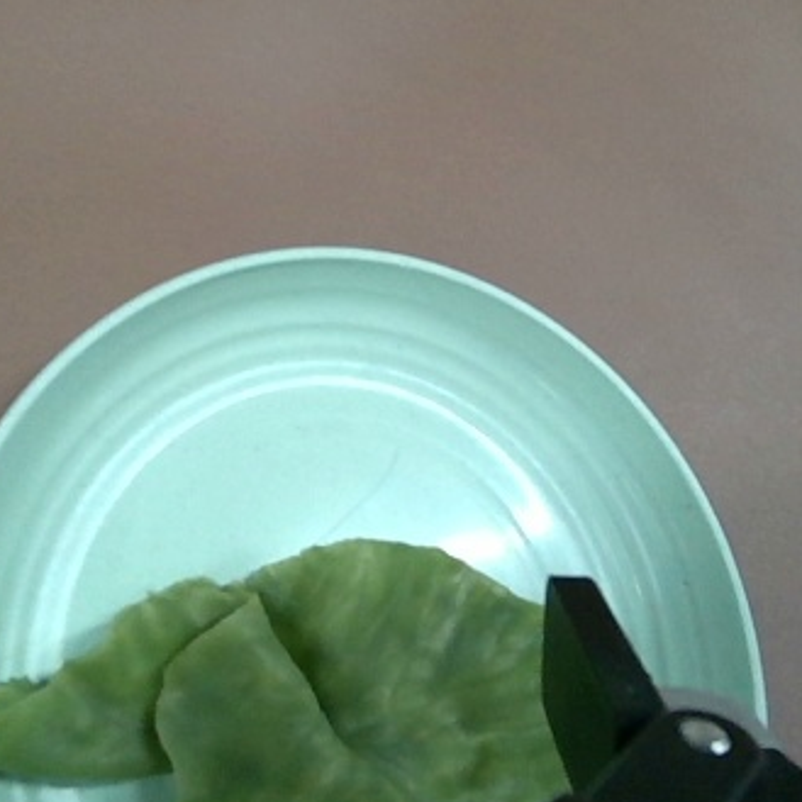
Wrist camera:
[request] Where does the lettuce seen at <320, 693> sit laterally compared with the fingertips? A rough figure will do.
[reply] Right: 9 mm
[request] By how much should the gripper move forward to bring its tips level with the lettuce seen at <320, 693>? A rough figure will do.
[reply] 46 mm
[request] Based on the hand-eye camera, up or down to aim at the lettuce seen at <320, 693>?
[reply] Down
